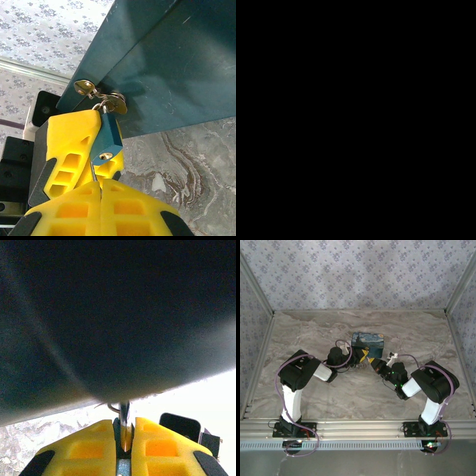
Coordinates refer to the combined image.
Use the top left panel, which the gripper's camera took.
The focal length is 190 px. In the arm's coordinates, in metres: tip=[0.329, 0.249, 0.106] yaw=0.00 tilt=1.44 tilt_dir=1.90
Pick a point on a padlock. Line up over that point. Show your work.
Padlock: at (105, 135)
Where the gripper would land: (234, 211)
Offset right in the image ≈ 0.007 m (as if seen from straight overhead; perspective puts the point's pixel left of the landing spot)
Offset up in the image ≈ 0.030 m
Image right, in the arm's axes = (cos(yaw), sin(yaw)) = (cos(0.00), sin(0.00)) = (1.000, 0.000)
Image up, in the arm's axes = (-sin(yaw), cos(yaw)) = (0.000, 1.000)
Move = offset right × image right + offset up × image up = 0.007 × (1.000, 0.000) + 0.030 × (0.000, 1.000) = (0.007, 0.030) m
Target = tip + move = (0.329, 0.249) + (0.007, 0.030) = (0.336, 0.279) m
Length of the move = √(0.007² + 0.030²) = 0.031 m
Lined up before moving (within 0.02 m)? 0.031 ≥ 0.02, so no
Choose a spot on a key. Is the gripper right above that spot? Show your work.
Key: at (94, 172)
Where the gripper would land: (234, 211)
Offset right in the image ≈ -0.018 m
Offset up in the image ≈ 0.019 m
Image right, in the arm's axes = (cos(yaw), sin(yaw)) = (cos(0.00), sin(0.00)) = (1.000, 0.000)
Image up, in the arm's axes = (-sin(yaw), cos(yaw)) = (0.000, 1.000)
Move = offset right × image right + offset up × image up = -0.018 × (1.000, 0.000) + 0.019 × (0.000, 1.000) = (-0.018, 0.019) m
Target = tip + move = (0.329, 0.249) + (-0.018, 0.019) = (0.311, 0.268) m
Length of the move = √((-0.018)² + 0.019²) = 0.026 m
Lined up (within 0.02 m)? 0.026 ≥ 0.02, so no
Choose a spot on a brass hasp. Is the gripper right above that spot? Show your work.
Brass hasp: at (100, 95)
Where the gripper would land: (234, 211)
Offset right in the image ≈ 0.014 m (as if seen from straight overhead; perspective puts the point's pixel left of the landing spot)
Offset up in the image ≈ 0.055 m
Image right, in the arm's axes = (cos(yaw), sin(yaw)) = (cos(0.00), sin(0.00)) = (1.000, 0.000)
Image up, in the arm's axes = (-sin(yaw), cos(yaw)) = (0.000, 1.000)
Move = offset right × image right + offset up × image up = 0.014 × (1.000, 0.000) + 0.055 × (0.000, 1.000) = (0.014, 0.055) m
Target = tip + move = (0.329, 0.249) + (0.014, 0.055) = (0.343, 0.304) m
Length of the move = √(0.014² + 0.055²) = 0.057 m
Lined up (within 0.02 m)? 0.057 ≥ 0.02, so no
